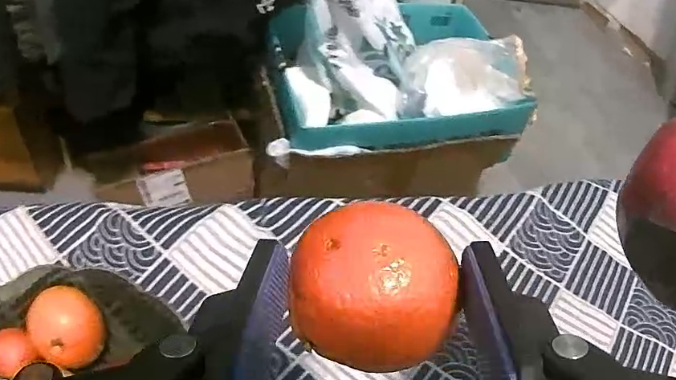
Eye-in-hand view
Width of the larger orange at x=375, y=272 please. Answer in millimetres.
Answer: 40
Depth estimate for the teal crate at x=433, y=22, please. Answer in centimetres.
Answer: 83.8
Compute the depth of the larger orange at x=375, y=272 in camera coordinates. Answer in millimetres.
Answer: 107
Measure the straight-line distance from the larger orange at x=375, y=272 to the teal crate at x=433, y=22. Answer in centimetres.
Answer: 76.8
